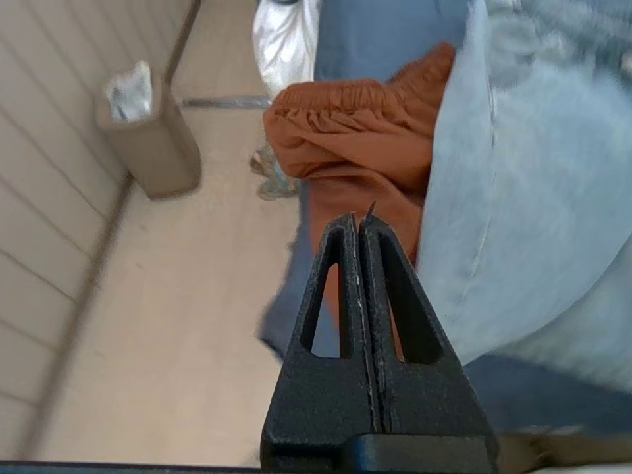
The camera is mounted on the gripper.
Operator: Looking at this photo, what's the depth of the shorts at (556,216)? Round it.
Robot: 38 cm
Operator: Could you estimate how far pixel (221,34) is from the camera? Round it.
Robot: 179 cm
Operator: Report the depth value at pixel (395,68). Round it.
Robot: 56 cm
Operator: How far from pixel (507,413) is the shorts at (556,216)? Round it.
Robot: 24 cm
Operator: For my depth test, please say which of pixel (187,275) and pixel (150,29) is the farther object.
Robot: pixel (150,29)
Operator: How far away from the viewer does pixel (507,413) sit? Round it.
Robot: 48 cm
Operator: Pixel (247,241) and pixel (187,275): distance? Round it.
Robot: 20 cm
